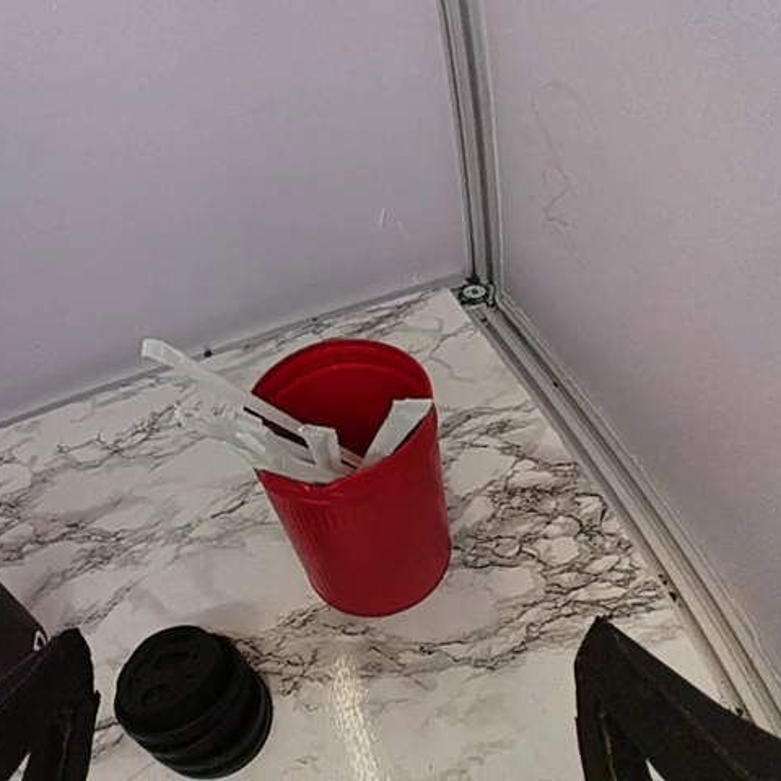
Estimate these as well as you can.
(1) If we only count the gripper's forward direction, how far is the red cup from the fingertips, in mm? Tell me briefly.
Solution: 161 millimeters forward.
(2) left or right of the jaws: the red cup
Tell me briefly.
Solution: For the red cup, it's right.
